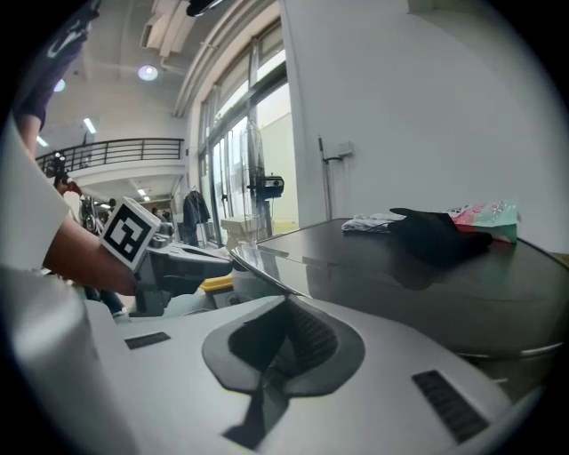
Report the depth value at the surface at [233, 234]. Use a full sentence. The camera's distance to the surface at [233, 234] comes out to 1.38 m.
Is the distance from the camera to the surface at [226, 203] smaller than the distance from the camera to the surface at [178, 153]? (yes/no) Yes
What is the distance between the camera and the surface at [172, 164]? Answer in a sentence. The surface at [172, 164] lies at roughly 3.27 m from the camera.
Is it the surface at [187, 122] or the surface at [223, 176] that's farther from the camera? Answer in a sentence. Of the surface at [187, 122] and the surface at [223, 176], the camera is farther from the surface at [187, 122].
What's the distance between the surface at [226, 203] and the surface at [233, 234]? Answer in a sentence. The vector from the surface at [226, 203] to the surface at [233, 234] has a length of 1.32 m.
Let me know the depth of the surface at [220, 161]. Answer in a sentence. The z-distance from the camera to the surface at [220, 161] is 2.36 m.
